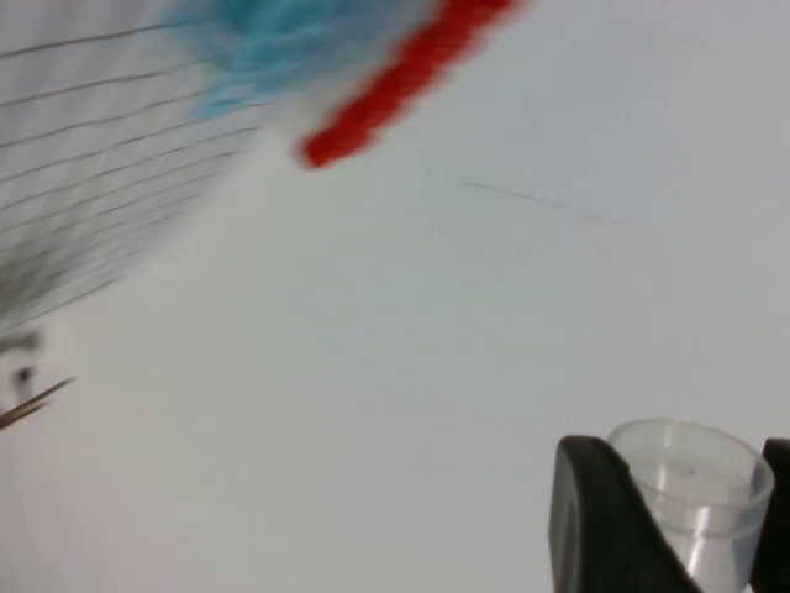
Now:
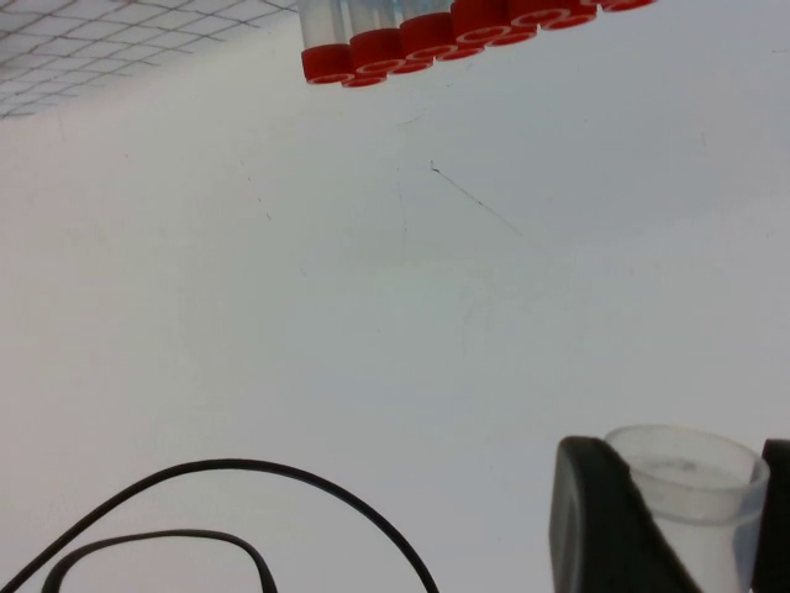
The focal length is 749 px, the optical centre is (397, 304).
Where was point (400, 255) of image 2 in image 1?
[471, 273]
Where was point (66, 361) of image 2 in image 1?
[230, 479]
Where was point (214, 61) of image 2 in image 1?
[240, 170]
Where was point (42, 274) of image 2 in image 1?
[181, 411]
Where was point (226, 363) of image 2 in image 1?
[362, 430]
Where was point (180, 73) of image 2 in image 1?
[218, 193]
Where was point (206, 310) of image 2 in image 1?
[326, 389]
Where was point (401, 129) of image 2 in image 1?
[423, 159]
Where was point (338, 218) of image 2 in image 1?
[402, 262]
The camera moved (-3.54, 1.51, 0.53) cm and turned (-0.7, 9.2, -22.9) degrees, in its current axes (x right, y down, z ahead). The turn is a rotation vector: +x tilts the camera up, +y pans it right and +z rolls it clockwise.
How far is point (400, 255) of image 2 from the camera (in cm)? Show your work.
In image 1: (471, 273)
Lens distortion: small
Corrected for the turn = (471, 273) rotated by (0.7, -9.2, 22.9) degrees = (362, 272)
Parallax in x = 362 - 400 = -38 px
Pixels from centre = 362 - 397 = -35 px
Depth = (focal length · move right - pixels from centre · move ahead) / parallax = (749 · (-3.54) - (-35) · 0.53) / (-38) = (-2651.46 - (-18.55)) / (-38) = -2632.91 / (-38) = 69.3 cm
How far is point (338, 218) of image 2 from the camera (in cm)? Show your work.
In image 1: (402, 262)
Lens distortion: small
Corrected for the turn = (402, 262) rotated by (0.7, -9.2, 22.9) degrees = (302, 234)
Parallax in x = 302 - 338 = -36 px
Pixels from centre = 302 - 397 = -95 px
Depth = (focal length · move right - pixels from centre · move ahead) / parallax = (749 · (-3.54) - (-95) · 0.53) / (-36) = (-2651.46 - (-50.35)) / (-36) = -2601.11 / (-36) = 72.3 cm
